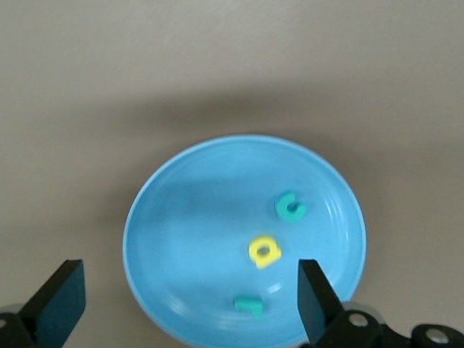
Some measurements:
Please estimate the fingertips' distance from the blue plate seen at x=193, y=220. In centimeters, please. Roughly is fine.
=> 14 cm
